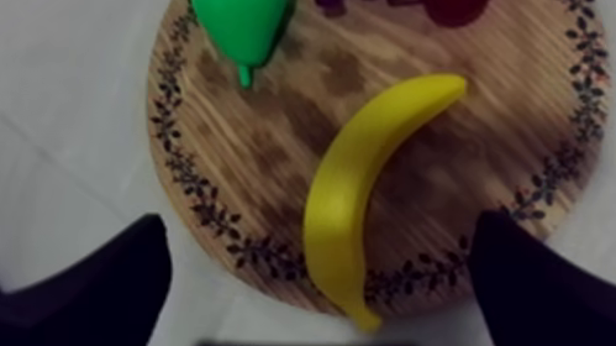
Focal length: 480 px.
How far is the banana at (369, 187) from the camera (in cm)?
26.0
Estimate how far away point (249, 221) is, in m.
0.289
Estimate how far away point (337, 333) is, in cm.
27.2
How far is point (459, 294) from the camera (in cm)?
24.9
